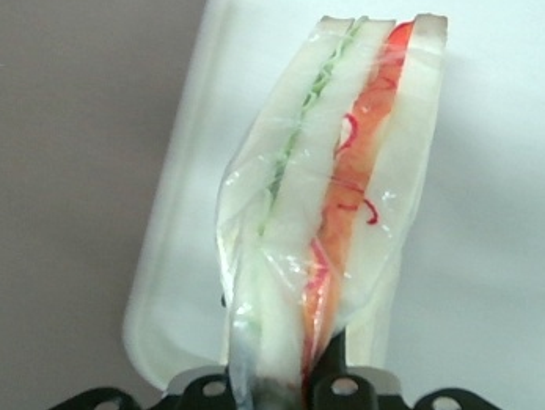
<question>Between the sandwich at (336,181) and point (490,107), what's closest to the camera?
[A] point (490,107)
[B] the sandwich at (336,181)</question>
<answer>[B]</answer>
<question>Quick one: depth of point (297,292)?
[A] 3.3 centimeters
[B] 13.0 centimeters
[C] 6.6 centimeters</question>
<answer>[B]</answer>
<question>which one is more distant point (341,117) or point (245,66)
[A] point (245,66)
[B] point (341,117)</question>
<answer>[A]</answer>
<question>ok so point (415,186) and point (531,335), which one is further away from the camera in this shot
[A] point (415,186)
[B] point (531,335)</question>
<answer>[B]</answer>
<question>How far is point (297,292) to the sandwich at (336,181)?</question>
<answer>2.7 centimeters</answer>
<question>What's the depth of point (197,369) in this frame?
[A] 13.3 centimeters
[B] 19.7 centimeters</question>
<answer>[A]</answer>
